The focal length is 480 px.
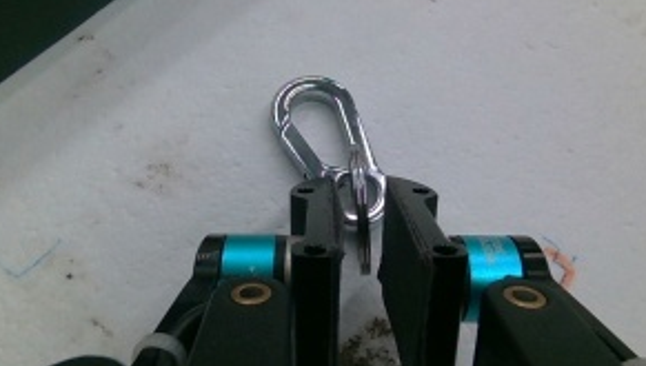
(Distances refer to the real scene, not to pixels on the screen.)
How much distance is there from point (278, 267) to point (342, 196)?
0.038 m

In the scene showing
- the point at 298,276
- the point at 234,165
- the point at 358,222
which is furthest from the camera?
the point at 234,165

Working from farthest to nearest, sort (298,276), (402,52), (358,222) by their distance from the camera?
(402,52) > (358,222) > (298,276)

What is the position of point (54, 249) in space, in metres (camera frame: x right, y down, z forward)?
(-0.068, 0.017, 0.119)

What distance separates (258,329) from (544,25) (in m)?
0.146

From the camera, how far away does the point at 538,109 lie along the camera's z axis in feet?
0.474

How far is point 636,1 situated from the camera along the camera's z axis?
0.167 m

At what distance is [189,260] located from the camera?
120mm

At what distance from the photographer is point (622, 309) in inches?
4.71

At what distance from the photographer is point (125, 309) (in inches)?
4.47

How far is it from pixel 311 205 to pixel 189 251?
0.050 metres

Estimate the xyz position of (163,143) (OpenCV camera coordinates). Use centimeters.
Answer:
(-4.5, -1.1, 13.3)

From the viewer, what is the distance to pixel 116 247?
0.393 feet

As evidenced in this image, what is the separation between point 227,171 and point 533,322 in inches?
3.50

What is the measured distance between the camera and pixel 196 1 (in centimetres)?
15.7

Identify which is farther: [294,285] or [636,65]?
[636,65]

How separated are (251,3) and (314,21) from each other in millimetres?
21

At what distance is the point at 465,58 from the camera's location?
0.497 feet

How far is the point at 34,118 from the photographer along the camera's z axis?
13.5 cm

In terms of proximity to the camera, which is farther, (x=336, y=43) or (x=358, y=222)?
(x=336, y=43)

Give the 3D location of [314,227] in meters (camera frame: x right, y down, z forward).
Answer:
(-0.001, 0.007, 0.078)

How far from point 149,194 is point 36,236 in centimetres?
3.0

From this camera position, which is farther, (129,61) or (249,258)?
(129,61)
